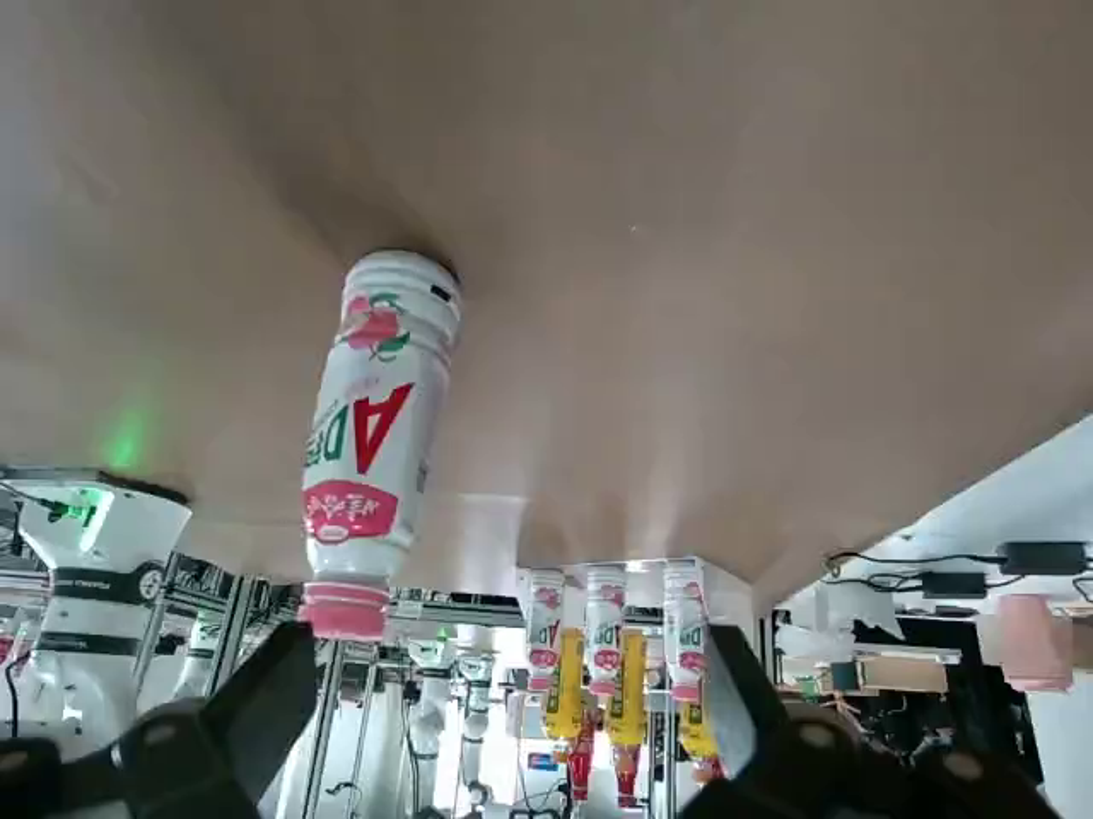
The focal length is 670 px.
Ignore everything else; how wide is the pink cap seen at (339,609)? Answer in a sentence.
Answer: To grasp the pink cap seen at (339,609), the gripper must open about 2.5 cm.
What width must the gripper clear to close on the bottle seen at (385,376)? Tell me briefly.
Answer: The bottle seen at (385,376) measures 5.9 cm across.
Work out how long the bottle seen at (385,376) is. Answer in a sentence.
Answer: Lengthwise, the bottle seen at (385,376) comes in at around 19.8 cm.
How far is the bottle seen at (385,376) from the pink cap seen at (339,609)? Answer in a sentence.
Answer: The straight-line distance between the bottle seen at (385,376) and the pink cap seen at (339,609) is 11.3 cm.
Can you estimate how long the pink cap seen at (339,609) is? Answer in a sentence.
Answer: End to end, the pink cap seen at (339,609) spans about 3.8 cm.
